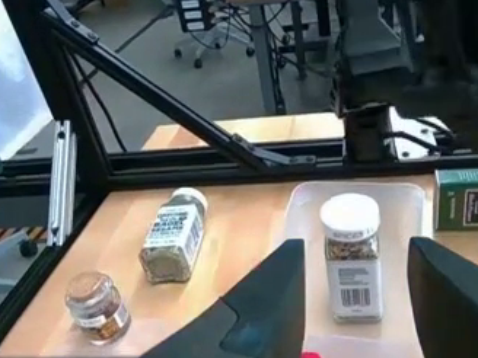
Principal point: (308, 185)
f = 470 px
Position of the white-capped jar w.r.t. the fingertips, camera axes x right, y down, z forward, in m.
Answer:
[0.026, 0.038, 0.250]
